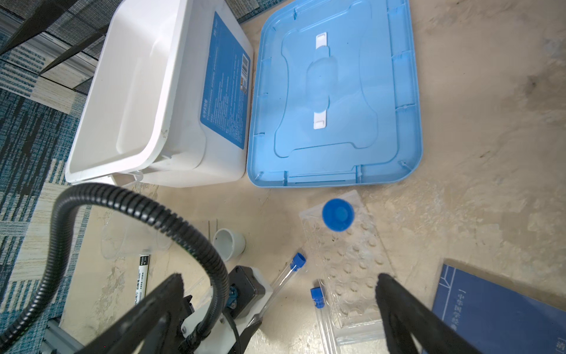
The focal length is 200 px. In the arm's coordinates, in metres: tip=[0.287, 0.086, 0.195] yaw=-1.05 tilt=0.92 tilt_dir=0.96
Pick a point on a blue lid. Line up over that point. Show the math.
Blue lid: pixel (335, 126)
Going straight down, the gripper lands at: (349, 264)
Error right in the picture ≈ 0.003 m
Error up in the picture ≈ 0.175 m
Picture right, in the arm's axes = (cos(yaw), sin(yaw)) = (cos(-1.05), sin(-1.05)) = (0.498, -0.867)
Picture up, in the arm's axes = (-sin(yaw), cos(yaw)) = (0.867, 0.498)
Move = error right · picture right + error up · picture up = 0.003 · (0.498, -0.867) + 0.175 · (0.867, 0.498) = (0.153, 0.085) m
New position = tip + move = (0.287, 0.086) + (0.153, 0.085) = (0.440, 0.171) m
Distance to move = √(0.153² + 0.085²) = 0.175 m
Lined up already (within 0.02 m)? 0.175 ≥ 0.02, so no
